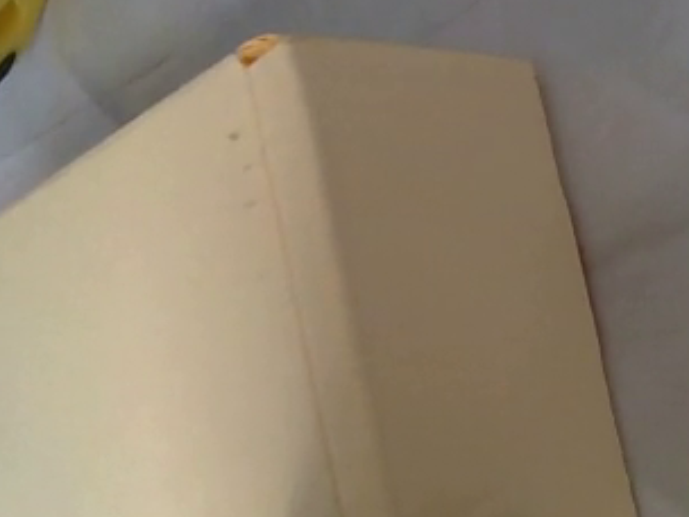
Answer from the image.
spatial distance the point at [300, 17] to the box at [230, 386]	69 millimetres
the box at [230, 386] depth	100 millimetres
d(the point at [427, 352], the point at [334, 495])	17 millimetres
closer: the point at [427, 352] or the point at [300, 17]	the point at [427, 352]
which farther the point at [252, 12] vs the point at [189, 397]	the point at [252, 12]
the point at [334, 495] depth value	88 millimetres
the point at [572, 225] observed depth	108 millimetres
